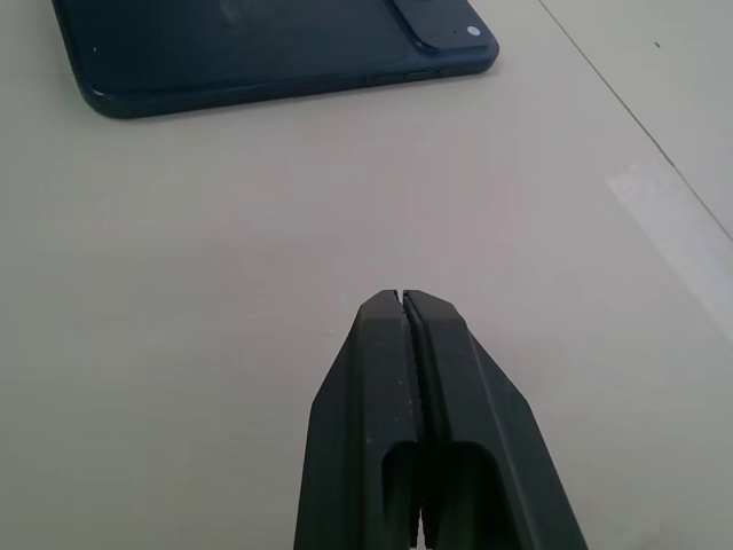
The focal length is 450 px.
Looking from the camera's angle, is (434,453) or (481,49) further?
(481,49)

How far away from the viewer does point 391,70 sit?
8.05 inches

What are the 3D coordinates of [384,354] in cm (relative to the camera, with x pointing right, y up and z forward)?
(0.4, -1.2, 6.9)

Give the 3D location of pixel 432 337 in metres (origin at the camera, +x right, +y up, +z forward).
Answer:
(0.011, -0.010, 0.071)

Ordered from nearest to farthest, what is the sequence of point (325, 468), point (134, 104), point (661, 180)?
point (325, 468)
point (134, 104)
point (661, 180)

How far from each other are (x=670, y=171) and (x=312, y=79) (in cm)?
19.0

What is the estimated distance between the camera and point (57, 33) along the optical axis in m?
0.180

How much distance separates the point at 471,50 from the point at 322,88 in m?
0.082

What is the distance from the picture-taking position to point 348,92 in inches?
7.95

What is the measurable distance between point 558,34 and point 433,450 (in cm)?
28.7

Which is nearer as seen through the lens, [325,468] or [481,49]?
[325,468]

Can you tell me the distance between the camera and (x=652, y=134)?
0.244 meters

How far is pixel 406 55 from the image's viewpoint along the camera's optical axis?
0.210 metres

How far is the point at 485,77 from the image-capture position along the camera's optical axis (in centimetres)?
23.2

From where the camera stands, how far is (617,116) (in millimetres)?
245

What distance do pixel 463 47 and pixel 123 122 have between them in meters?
0.158

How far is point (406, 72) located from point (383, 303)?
6.19 inches

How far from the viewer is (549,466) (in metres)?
0.058

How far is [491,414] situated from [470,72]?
0.208m

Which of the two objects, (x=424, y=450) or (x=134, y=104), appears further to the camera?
(x=134, y=104)

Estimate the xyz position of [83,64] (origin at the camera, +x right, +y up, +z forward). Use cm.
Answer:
(-10.1, 7.6, 16.2)

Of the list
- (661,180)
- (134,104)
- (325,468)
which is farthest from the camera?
(661,180)

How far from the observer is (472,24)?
0.749 feet
